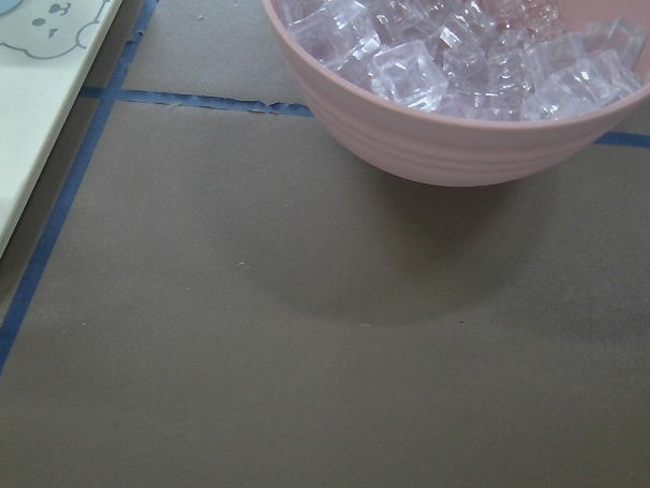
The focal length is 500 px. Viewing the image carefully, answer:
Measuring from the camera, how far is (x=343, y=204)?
0.288 m

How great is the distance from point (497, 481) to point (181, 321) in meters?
0.166

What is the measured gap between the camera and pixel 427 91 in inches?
8.01

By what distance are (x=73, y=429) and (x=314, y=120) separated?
0.216 m

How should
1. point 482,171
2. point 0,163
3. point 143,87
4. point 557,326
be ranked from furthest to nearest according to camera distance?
point 143,87
point 0,163
point 557,326
point 482,171

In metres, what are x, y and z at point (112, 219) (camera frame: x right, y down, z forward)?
(-0.120, -0.014, 0.283)

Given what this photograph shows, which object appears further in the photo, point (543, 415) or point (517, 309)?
point (517, 309)

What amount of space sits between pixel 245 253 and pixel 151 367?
0.074 metres

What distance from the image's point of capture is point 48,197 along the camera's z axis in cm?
29.0

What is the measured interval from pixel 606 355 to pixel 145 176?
0.269 metres

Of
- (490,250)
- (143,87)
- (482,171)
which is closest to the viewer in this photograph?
(482,171)

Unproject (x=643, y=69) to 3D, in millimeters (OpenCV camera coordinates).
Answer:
(155, -85, 241)

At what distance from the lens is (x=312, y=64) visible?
0.205 meters

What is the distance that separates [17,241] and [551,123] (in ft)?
0.897

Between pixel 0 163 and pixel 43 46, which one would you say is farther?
pixel 43 46

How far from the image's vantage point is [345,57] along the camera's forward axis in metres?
0.228

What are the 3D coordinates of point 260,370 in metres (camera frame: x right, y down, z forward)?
(-0.031, 0.061, 0.242)

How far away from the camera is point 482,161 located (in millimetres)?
205

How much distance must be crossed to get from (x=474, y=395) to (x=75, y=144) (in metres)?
0.271

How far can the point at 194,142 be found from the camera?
0.309m

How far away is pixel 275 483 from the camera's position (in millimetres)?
219

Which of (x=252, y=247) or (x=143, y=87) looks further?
(x=143, y=87)

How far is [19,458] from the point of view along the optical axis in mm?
224
